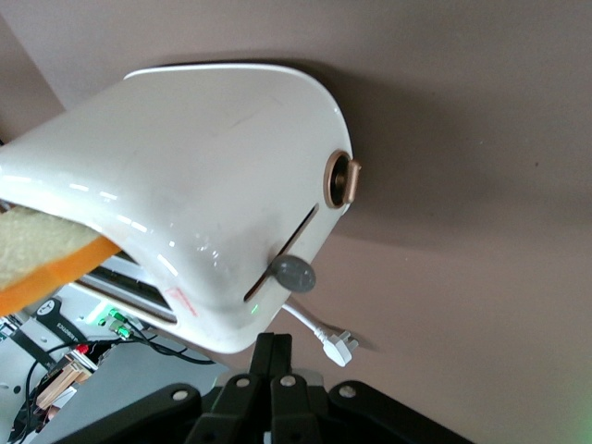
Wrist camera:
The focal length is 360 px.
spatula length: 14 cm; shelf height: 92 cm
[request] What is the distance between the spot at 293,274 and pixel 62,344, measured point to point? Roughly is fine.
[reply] approx. 82 cm
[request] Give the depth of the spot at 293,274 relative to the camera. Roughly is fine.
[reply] approx. 18 cm
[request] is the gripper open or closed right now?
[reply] it looks closed
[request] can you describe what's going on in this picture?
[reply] a glossy toaster lies on a plain brownish surface, with a slice of bread, or something that looks like one, near its slots. black gripper parts come in from the bottom, and there are cables and a green light over in the lower left.
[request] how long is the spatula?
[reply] 14 cm
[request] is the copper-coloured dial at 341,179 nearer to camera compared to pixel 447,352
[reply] yes
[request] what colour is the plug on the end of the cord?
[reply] the plug is white.
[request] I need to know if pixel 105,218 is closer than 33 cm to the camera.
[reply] yes
